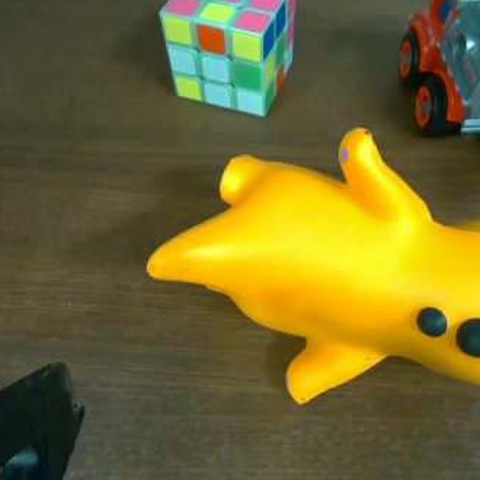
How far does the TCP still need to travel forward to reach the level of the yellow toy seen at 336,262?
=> 6.4 cm ahead.
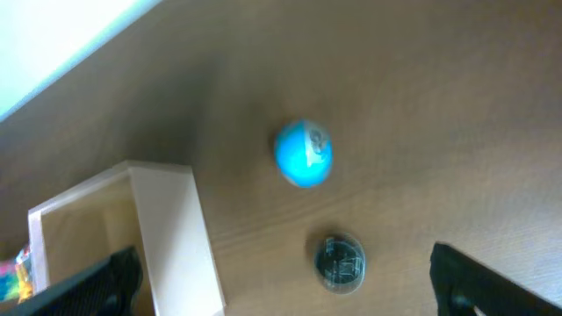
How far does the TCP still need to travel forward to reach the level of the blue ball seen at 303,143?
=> 18.2 cm ahead.
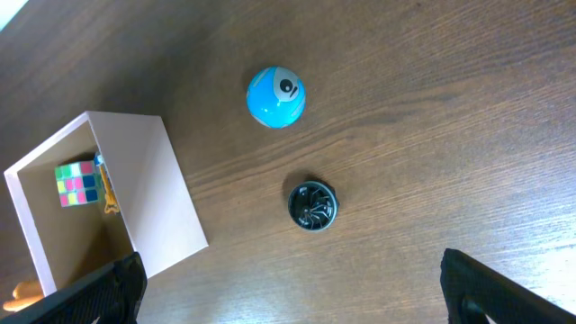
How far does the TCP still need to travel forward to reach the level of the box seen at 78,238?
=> 26.2 cm ahead.
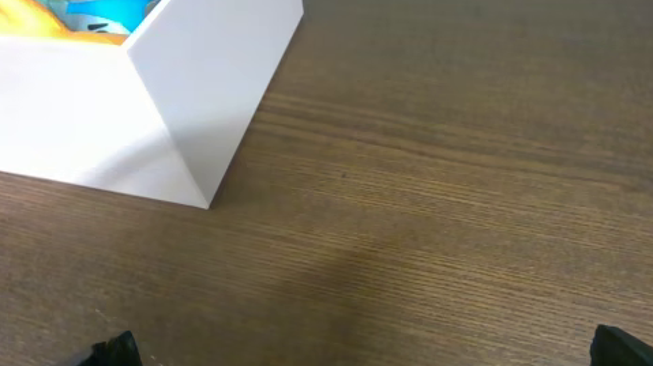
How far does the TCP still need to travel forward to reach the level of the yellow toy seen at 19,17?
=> 17.9 cm ahead.
